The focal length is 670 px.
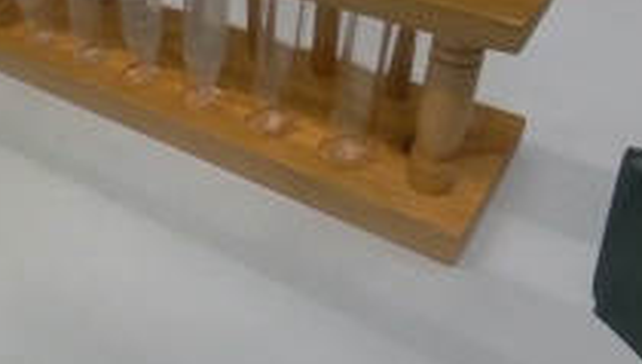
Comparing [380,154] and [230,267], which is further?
[380,154]

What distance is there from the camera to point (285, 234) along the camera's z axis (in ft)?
0.731

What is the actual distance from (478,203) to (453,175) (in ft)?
0.036

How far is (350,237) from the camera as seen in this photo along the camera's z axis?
0.735 ft

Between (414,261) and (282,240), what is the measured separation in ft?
0.137

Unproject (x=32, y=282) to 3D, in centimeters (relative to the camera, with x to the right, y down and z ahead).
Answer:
(-9.1, 3.2, 20.1)

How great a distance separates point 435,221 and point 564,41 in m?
0.149

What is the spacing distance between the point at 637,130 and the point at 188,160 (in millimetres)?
170

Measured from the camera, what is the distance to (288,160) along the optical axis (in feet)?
0.746

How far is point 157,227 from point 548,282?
0.123 m

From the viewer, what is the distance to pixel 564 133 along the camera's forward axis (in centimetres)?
26.9

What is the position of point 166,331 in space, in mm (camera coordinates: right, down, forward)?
(-45, 44, 193)

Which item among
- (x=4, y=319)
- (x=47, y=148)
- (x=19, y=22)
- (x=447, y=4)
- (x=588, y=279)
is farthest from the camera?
(x=19, y=22)

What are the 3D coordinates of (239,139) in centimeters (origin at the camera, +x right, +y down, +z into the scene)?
(-2.9, -1.5, 23.4)

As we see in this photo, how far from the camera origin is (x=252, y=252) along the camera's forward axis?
0.216 metres

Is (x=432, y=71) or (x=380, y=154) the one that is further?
(x=380, y=154)

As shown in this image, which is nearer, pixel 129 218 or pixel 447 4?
pixel 447 4

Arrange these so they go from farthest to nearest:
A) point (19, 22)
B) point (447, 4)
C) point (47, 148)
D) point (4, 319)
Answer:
point (19, 22), point (47, 148), point (4, 319), point (447, 4)

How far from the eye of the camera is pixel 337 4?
0.585ft

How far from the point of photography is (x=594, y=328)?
20.5 centimetres

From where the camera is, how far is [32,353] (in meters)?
0.184

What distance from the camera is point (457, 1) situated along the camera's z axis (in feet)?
0.547

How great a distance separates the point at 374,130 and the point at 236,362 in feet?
0.319
